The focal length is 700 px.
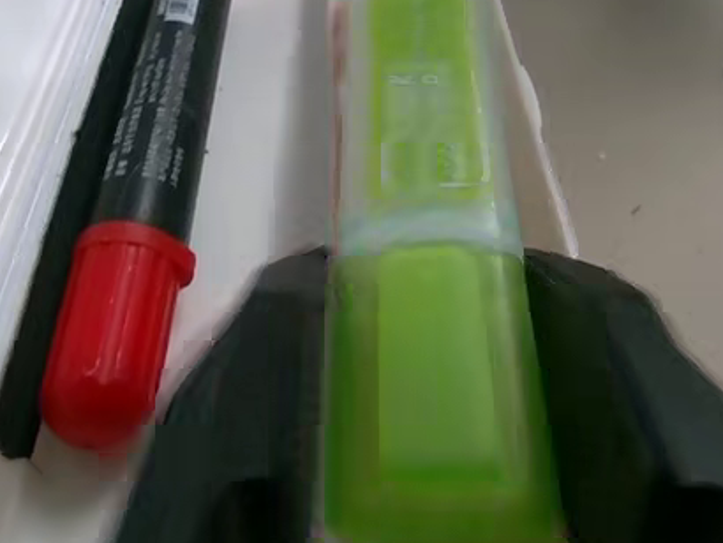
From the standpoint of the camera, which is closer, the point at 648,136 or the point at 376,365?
the point at 376,365

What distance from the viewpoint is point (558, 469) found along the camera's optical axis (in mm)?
82

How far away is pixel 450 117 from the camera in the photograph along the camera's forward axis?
0.369ft

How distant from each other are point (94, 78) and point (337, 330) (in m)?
0.076

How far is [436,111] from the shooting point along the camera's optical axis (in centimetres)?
11.4

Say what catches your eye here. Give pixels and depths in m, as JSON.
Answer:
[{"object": "green highlighter", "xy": [431, 228], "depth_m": 0.096}]

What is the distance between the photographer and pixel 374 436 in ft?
0.265

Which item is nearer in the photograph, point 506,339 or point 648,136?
point 506,339

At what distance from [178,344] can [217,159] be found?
0.042m

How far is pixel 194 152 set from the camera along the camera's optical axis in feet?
0.409

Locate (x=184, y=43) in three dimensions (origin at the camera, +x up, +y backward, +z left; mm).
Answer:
(46, -137, 35)

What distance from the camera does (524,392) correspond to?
0.082 m

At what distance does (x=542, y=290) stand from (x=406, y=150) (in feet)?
0.107

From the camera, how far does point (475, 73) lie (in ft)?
0.390

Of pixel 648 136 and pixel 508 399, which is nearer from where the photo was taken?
pixel 508 399

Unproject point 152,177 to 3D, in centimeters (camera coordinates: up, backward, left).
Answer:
(1.6, -11.6, 3.5)

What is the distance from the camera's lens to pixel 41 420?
0.342ft

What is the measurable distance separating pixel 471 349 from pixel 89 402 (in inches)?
2.08
